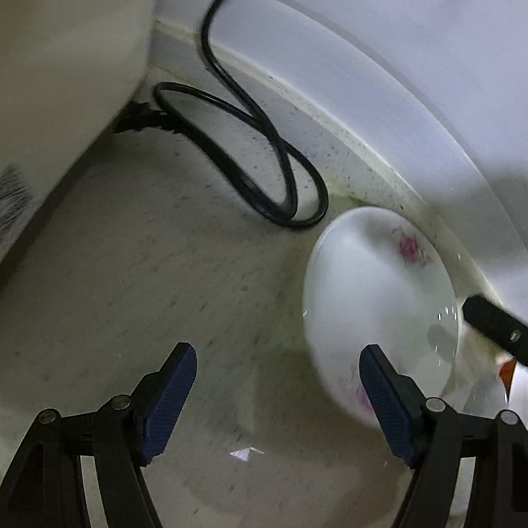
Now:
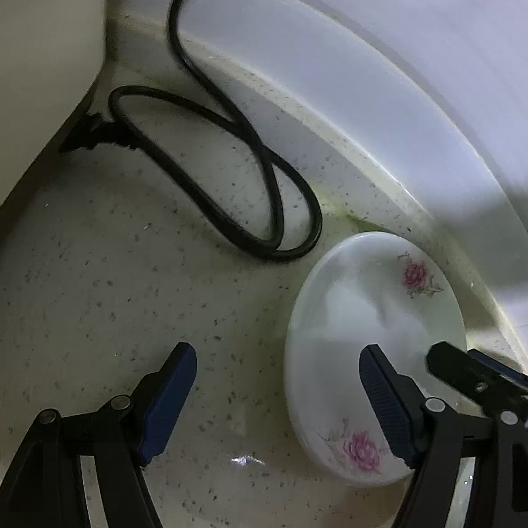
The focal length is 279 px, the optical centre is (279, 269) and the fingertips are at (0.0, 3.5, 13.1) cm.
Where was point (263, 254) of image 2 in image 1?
[281, 222]
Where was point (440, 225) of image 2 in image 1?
[428, 204]
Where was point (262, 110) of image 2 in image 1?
[279, 107]
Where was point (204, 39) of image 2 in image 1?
[230, 46]
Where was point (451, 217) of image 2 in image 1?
[438, 198]
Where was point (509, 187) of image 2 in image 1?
[490, 174]
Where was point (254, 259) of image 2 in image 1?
[273, 227]
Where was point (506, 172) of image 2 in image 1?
[485, 161]
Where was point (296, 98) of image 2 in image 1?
[307, 98]
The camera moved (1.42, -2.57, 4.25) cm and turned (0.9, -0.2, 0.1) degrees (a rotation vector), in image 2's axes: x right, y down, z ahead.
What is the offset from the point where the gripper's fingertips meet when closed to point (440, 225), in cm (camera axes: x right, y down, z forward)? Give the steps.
Match in image 1: (428, 204)
Lens distortion: too large to triangulate
Estimated depth: about 23.8 cm
Right of the camera: about 15.8 cm
Down from the camera: about -4.4 cm
From the fingertips = (right, down, depth) - fingertips = (15.8, -4.4, 23.8) - (0.0, 3.5, 13.1) = (15.8, -7.9, 10.7) cm
Would the fingertips close on that exact spot? no
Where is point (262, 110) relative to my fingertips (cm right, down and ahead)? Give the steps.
Match in image 1: (279, 107)
Lens distortion: too large to triangulate
Estimated depth: about 20.8 cm
Right of the camera: about -1.5 cm
Down from the camera: about -13.6 cm
From the fingertips = (right, down, depth) - fingertips = (-1.5, -13.6, 20.8) - (0.0, 3.5, 13.1) = (-1.5, -17.1, 7.7) cm
Would the fingertips close on that exact spot? no
